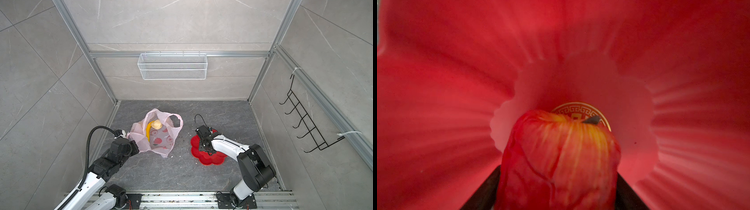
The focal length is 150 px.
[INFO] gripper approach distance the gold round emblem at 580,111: 1.4 inches.
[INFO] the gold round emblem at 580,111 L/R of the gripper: Right.
